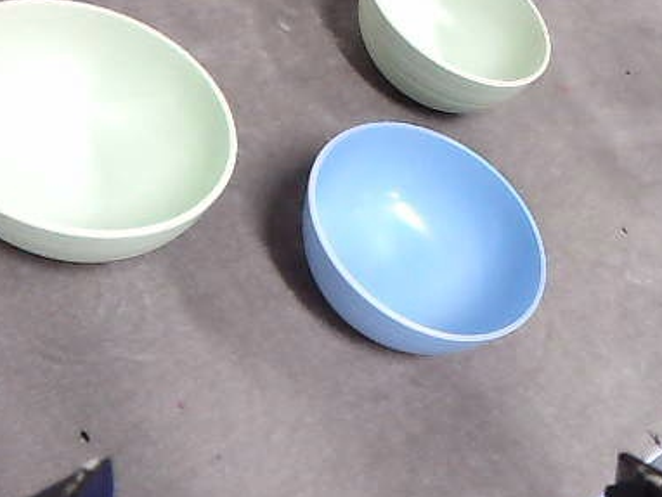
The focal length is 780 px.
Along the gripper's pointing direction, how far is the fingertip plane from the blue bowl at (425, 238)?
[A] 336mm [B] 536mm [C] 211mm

A

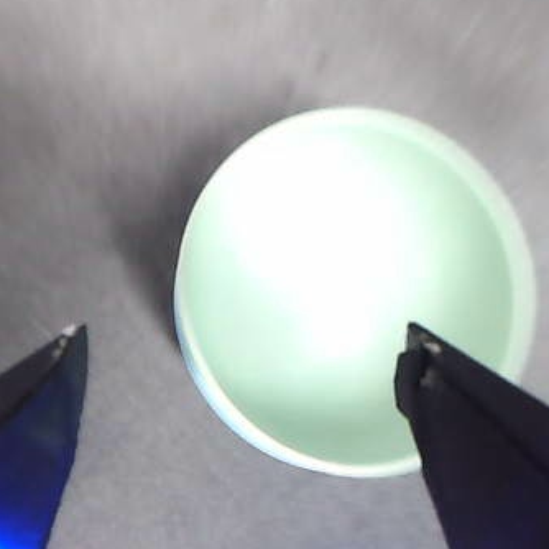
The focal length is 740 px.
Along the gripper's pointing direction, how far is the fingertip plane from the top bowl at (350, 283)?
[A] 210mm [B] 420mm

A

